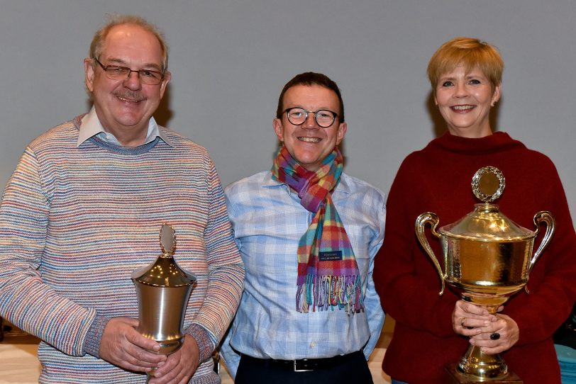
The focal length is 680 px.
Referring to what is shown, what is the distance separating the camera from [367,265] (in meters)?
2.35

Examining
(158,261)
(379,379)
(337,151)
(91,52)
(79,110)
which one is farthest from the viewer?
(79,110)

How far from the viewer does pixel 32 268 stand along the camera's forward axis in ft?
6.05

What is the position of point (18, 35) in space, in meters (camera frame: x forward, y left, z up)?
(3.52, 1.40, 0.81)

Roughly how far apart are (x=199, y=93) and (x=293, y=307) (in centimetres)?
182

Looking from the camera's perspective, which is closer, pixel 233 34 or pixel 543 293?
pixel 543 293

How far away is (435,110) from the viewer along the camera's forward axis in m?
3.77

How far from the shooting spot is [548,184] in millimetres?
2059

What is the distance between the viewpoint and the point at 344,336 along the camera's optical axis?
2195 millimetres

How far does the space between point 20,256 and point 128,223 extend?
30 cm

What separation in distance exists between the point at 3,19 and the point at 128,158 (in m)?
1.97

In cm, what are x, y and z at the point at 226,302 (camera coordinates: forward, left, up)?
(204, 19, -34)

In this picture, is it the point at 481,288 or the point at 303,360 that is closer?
the point at 481,288

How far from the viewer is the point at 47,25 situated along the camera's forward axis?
139 inches

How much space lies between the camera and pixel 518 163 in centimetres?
211

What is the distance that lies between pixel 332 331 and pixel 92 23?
2.28 m

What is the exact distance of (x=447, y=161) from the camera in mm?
2176

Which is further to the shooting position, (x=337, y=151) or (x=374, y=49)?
(x=374, y=49)

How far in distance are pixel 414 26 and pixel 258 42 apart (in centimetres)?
86

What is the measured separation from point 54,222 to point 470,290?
1167 mm

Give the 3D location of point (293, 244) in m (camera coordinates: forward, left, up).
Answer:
(2.24, -0.02, -0.17)

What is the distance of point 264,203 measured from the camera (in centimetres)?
230

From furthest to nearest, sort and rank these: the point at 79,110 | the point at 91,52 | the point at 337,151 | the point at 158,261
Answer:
the point at 79,110, the point at 337,151, the point at 91,52, the point at 158,261
